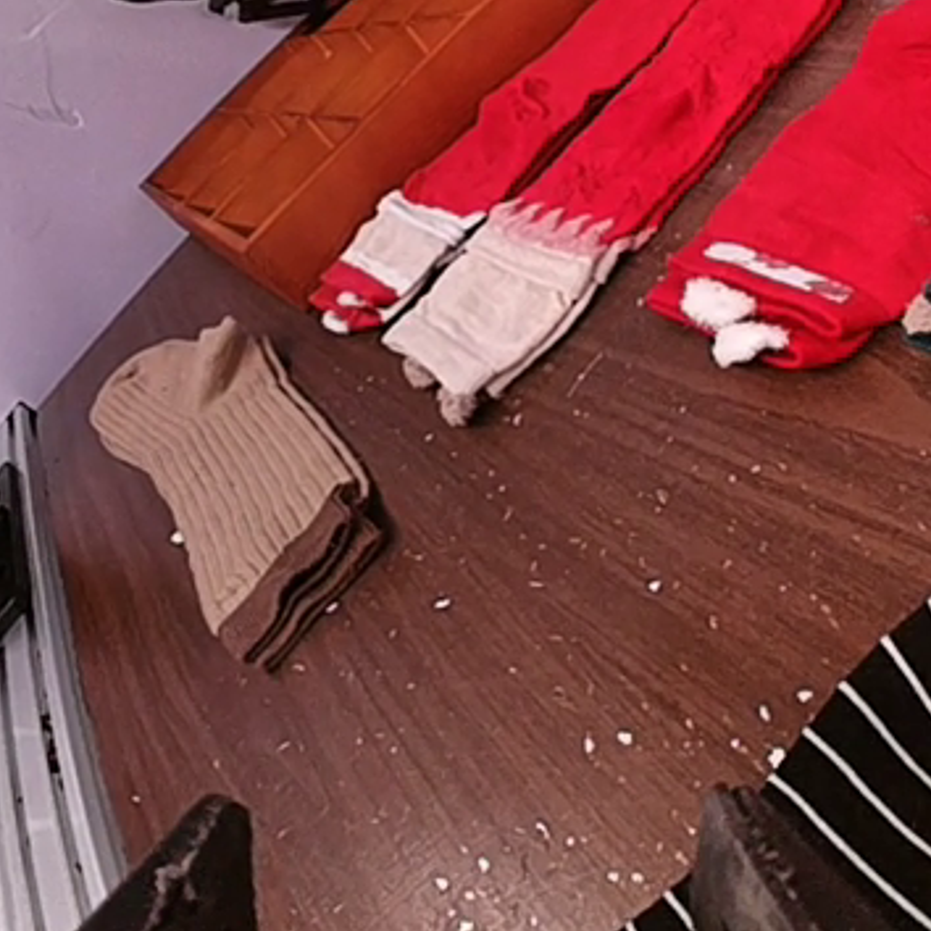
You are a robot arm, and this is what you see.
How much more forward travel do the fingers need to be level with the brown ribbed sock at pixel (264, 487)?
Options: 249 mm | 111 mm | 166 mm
249 mm
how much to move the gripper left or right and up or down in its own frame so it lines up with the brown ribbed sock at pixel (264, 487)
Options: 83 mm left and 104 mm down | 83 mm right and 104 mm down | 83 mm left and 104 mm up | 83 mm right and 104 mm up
83 mm left and 104 mm down
